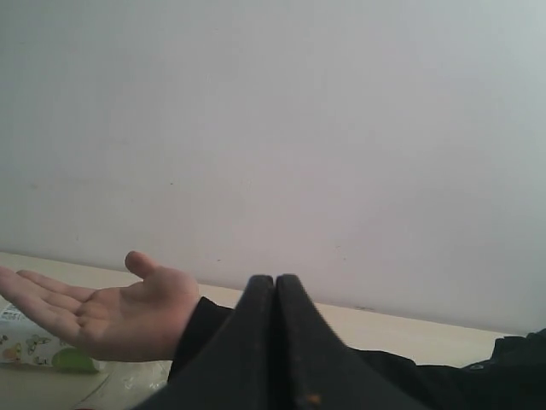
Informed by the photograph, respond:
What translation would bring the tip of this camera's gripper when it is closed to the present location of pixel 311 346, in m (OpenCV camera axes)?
(0.008, -0.002, -0.041)

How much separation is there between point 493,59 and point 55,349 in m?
0.70

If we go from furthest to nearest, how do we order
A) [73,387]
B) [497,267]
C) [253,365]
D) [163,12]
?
[497,267], [163,12], [73,387], [253,365]

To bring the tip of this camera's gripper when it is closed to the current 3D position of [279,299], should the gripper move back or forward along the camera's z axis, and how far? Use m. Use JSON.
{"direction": "back", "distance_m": 0.020}

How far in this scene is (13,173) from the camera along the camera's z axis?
703mm

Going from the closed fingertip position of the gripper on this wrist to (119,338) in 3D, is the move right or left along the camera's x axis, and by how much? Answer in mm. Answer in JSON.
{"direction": "left", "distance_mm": 109}

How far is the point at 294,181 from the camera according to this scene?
69.4 cm

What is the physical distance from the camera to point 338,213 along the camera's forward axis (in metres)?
0.71

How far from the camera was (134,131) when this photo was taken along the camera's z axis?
68.1 centimetres

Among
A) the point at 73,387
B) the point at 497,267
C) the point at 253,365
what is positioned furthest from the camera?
the point at 497,267

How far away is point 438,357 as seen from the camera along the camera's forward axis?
618 millimetres

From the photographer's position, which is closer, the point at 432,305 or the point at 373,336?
the point at 373,336

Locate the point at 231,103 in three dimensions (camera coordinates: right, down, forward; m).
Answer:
(-0.064, -0.134, 0.666)

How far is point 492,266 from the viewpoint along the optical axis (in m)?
0.72

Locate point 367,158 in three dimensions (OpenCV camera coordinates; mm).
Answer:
(155, -49, 682)

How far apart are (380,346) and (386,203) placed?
8.75 inches

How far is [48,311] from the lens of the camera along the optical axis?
12.45 inches

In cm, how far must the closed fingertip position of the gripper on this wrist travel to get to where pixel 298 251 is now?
61.0

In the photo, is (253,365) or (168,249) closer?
(253,365)

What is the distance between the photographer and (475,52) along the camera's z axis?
2.098 feet

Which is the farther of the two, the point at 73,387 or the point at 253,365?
the point at 73,387

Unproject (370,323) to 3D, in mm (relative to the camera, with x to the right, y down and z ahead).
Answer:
(160, 218, 686)

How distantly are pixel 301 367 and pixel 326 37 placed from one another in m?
0.63

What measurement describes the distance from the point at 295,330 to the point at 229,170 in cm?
61.4

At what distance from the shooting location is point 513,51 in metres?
0.64

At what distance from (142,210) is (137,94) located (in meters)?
0.19

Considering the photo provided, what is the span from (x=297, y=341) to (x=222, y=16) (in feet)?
2.07
